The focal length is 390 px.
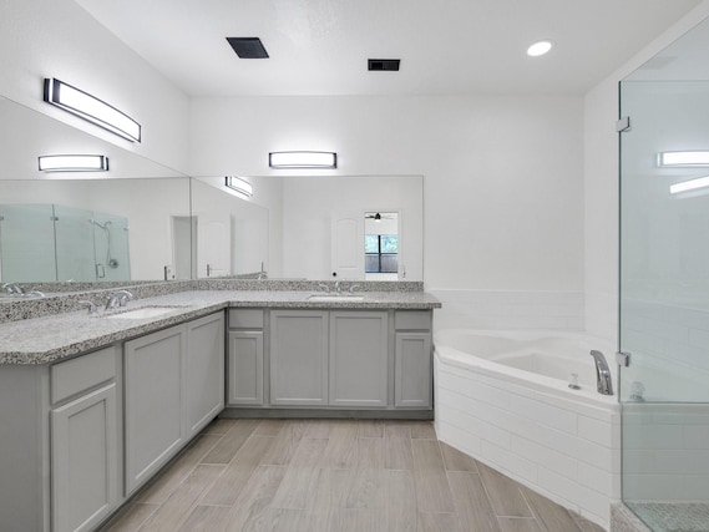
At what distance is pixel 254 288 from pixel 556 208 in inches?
106

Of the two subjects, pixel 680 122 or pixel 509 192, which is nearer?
pixel 680 122

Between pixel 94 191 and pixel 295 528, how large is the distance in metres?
2.13

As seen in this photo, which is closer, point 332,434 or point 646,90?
point 646,90

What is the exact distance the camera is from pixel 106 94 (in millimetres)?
2523

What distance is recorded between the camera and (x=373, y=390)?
281cm

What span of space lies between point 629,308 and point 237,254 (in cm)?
288

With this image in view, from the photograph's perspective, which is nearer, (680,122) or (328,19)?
(680,122)

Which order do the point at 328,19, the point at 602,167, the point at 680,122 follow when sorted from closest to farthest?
the point at 680,122 → the point at 328,19 → the point at 602,167

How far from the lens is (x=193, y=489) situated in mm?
2042

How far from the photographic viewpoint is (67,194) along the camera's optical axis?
218 cm

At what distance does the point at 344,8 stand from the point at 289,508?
8.64 ft

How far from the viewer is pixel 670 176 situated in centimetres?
153

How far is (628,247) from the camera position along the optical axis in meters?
1.72

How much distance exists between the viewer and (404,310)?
2795mm

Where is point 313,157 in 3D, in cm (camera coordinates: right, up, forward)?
(-34, 92, 336)

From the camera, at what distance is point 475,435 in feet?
7.59

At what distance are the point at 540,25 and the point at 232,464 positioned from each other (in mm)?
3150

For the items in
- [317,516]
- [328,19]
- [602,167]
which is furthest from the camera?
[602,167]

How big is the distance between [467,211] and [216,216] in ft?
7.16

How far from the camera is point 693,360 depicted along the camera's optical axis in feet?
4.81

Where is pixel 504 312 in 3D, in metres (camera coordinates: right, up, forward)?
(1.28, -0.39, 3.30)

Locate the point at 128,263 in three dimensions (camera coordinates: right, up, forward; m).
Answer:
(-1.51, 0.02, 2.70)
